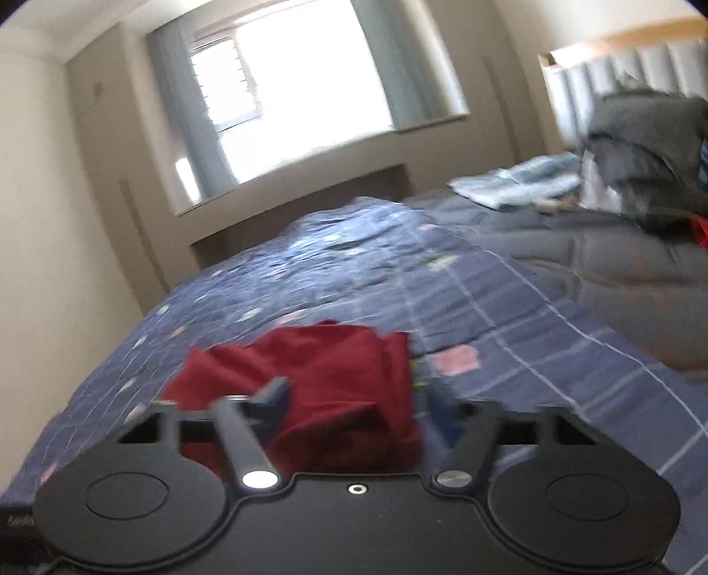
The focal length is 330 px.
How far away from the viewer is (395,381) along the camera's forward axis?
0.230m

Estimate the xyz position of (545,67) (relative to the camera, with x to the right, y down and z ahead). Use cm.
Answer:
(96.3, -121.8, 117.6)

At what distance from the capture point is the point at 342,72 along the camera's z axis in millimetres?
2033

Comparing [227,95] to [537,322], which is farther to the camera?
[227,95]

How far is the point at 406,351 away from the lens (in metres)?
0.283

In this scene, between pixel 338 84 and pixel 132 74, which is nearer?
pixel 132 74

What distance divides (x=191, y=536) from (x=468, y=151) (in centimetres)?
213.2

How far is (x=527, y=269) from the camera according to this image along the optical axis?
0.373 metres

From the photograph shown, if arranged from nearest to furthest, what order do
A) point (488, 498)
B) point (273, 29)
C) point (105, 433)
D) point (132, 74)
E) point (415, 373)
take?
point (488, 498) → point (415, 373) → point (105, 433) → point (132, 74) → point (273, 29)

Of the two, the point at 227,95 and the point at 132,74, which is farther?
the point at 227,95

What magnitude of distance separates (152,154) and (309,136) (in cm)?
112.4

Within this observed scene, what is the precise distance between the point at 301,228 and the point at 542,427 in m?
1.262

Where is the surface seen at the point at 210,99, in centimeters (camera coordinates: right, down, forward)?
(-115.9, -159.3, 203.0)

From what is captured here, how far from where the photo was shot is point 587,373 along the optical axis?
7.58 inches

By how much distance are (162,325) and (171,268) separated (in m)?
1.270

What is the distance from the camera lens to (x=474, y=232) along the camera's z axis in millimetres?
686

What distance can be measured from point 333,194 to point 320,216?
2.383 ft

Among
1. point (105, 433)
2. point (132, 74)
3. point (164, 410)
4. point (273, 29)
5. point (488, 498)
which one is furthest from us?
point (273, 29)

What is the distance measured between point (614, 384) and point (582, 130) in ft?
5.196

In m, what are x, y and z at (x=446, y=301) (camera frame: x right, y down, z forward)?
(0.103, -0.002, 0.383)

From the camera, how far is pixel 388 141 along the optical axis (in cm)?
174.7

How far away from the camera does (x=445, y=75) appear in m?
1.731

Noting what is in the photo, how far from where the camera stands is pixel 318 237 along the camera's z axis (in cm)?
103.0
